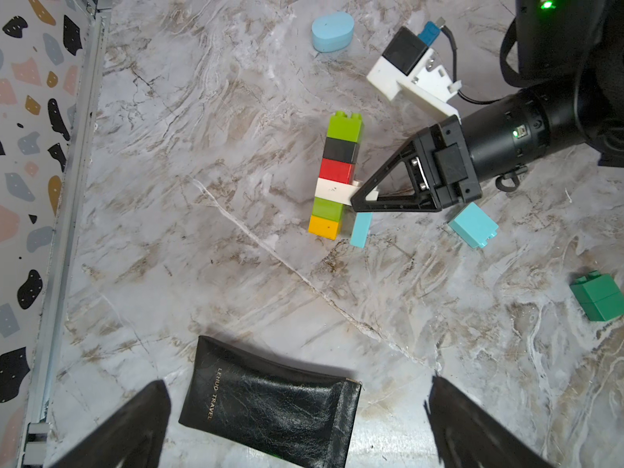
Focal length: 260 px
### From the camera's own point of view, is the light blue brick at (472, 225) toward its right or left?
Right

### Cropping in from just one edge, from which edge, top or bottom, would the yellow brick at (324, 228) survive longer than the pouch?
Bottom

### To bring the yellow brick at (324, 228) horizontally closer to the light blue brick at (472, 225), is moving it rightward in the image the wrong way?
No

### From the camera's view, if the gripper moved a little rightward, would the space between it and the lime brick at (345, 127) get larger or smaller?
Smaller

